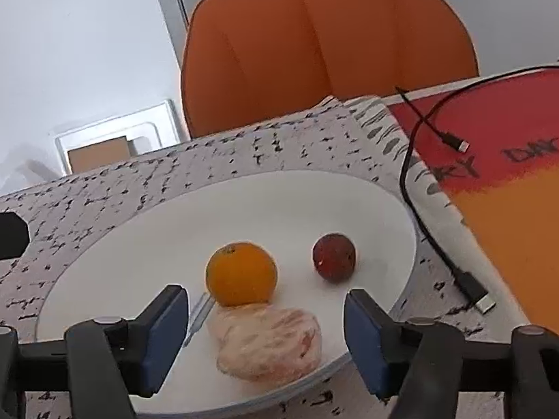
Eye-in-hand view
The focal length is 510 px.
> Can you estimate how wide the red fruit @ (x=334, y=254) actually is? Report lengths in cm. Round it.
Approximately 2 cm.
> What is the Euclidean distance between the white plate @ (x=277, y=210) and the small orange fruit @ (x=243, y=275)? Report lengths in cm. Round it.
approx 8 cm
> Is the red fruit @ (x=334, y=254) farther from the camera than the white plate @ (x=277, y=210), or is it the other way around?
That would be the white plate.
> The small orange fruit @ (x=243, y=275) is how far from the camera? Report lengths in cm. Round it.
Its depth is about 26 cm.
